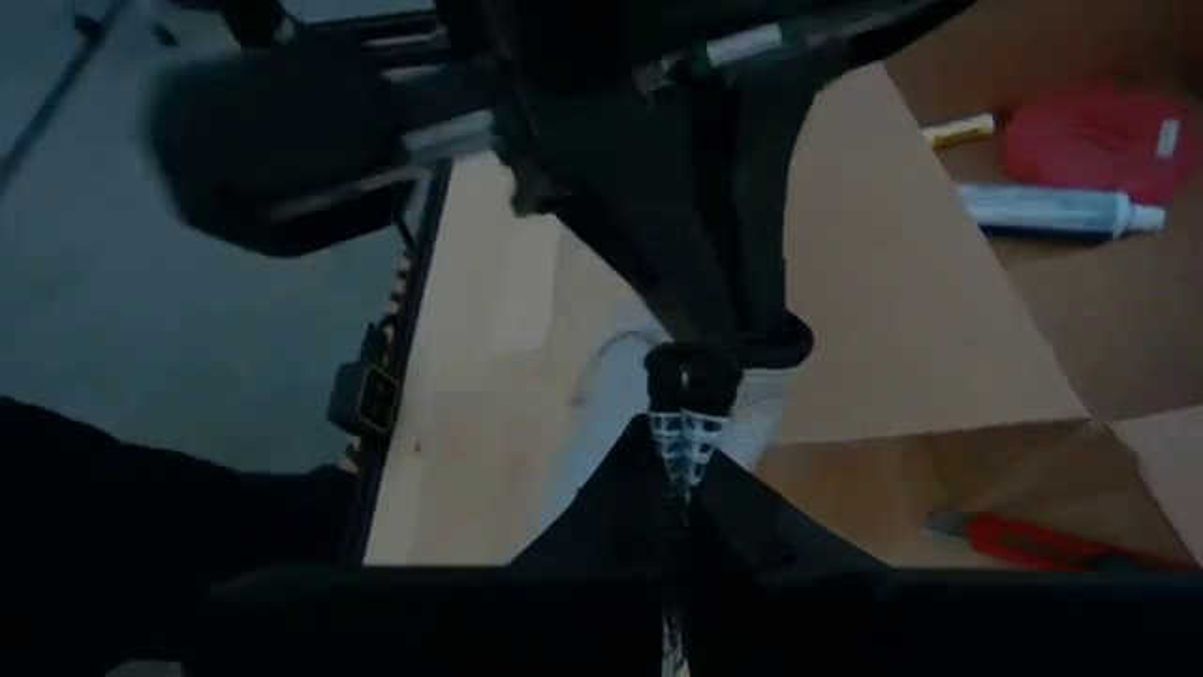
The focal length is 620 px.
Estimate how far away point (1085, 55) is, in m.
0.472
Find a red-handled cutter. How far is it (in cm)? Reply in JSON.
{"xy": [1021, 544], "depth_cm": 37.5}
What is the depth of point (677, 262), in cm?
13.7
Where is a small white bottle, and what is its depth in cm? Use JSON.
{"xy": [1017, 209], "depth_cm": 44.4}
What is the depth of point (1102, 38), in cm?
46.1
